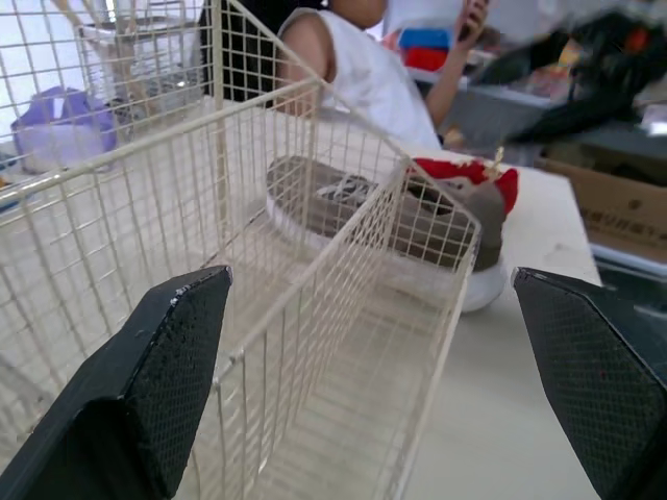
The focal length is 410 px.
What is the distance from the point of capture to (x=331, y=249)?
19.2 cm

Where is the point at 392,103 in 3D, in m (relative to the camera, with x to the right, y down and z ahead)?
(0.147, -0.375, 1.041)

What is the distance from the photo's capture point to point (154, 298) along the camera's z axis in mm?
73

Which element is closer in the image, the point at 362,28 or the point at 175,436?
the point at 175,436

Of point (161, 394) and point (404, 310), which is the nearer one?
point (161, 394)

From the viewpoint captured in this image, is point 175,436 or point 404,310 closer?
point 175,436

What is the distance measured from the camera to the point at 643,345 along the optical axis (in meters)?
0.06

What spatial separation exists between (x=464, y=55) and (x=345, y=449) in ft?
3.43

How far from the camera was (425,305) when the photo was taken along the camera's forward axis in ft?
1.22

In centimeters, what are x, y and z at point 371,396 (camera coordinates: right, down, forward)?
(2.7, 10.5, 29.5)

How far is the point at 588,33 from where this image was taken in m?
0.27

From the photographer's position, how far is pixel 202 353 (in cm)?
8.1

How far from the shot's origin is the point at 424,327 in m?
0.35

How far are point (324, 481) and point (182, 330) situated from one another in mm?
211

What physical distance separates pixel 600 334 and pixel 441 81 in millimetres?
1170

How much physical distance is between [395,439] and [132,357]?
9.77 inches

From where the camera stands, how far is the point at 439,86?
1116mm

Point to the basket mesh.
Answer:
(313,292)
